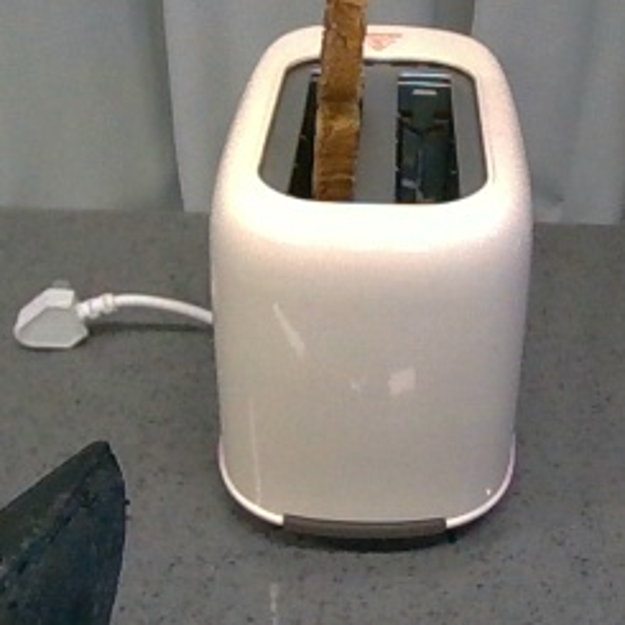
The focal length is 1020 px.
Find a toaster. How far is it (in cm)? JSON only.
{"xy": [373, 312], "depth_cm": 38.0}
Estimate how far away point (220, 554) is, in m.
0.447
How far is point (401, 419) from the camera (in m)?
0.408
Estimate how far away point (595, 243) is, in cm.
69.1
